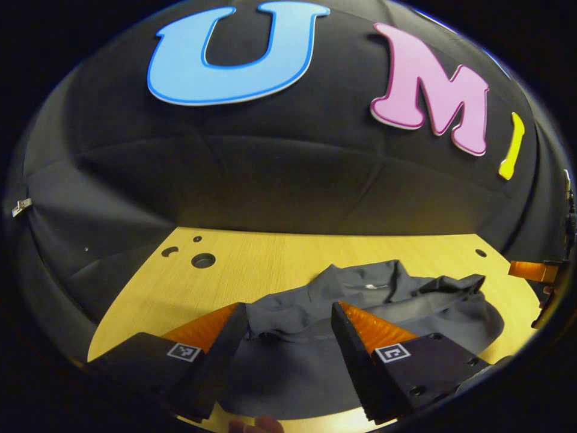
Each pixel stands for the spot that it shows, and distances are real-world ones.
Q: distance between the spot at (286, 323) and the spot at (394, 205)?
I get 36.5 centimetres.
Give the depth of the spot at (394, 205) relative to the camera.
40.3 centimetres or so.
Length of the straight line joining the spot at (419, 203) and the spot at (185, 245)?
Somewhere around 58.1 centimetres.
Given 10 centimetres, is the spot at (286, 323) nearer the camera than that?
no
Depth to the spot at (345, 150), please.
31.7 centimetres from the camera.
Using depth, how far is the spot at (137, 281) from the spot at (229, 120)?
~39.5 centimetres
